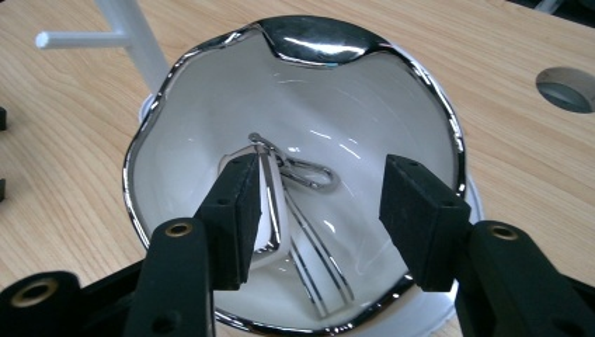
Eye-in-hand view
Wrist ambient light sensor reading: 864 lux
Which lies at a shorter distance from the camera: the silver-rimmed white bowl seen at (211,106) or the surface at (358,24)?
The silver-rimmed white bowl seen at (211,106)
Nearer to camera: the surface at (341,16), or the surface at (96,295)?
The surface at (96,295)
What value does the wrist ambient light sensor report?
The wrist ambient light sensor reports 864 lux.
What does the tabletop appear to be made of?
Wood or wood laminate
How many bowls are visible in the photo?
One bowl
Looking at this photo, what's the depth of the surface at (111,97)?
267 mm
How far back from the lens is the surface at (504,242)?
64 mm
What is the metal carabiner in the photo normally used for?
Clipping or fastening things together
